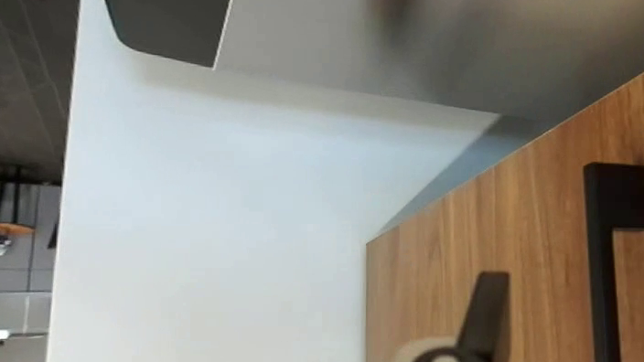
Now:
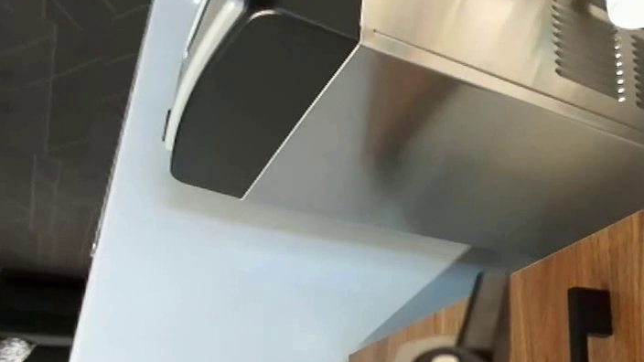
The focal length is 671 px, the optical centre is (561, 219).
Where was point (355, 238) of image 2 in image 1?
[366, 111]
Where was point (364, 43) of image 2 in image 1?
out of view
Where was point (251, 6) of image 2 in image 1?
out of view
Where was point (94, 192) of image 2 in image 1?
hidden
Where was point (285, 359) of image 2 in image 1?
[297, 251]
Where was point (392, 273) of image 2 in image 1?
[414, 150]
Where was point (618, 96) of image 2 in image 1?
out of view
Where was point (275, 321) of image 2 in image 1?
[282, 209]
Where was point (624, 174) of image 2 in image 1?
out of view
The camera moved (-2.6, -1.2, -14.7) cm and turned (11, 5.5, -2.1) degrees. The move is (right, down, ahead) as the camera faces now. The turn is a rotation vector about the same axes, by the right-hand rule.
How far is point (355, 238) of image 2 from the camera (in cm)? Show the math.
Match in image 1: (366, 111)
Lens distortion: small
Corrected for the turn = (366, 111) rotated by (-11, -5.5, 2.1) degrees = (299, 231)
Shift in x = 299 − 355 = -56 px
Pixels from centre = 299 − 561 = -262 px
Depth = (focal length × move right − pixels from centre × move ahead) / shift = (671 × (-2.6) − (-262) × (-14.7)) / (-56) = (-1744.6 − 3851.4) / (-56) = -5596 / (-56) = 99.9 cm
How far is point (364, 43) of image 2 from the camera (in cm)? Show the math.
Match in image 1: out of view, so can't triangulate
Depth by eye ≈ 55.2 cm
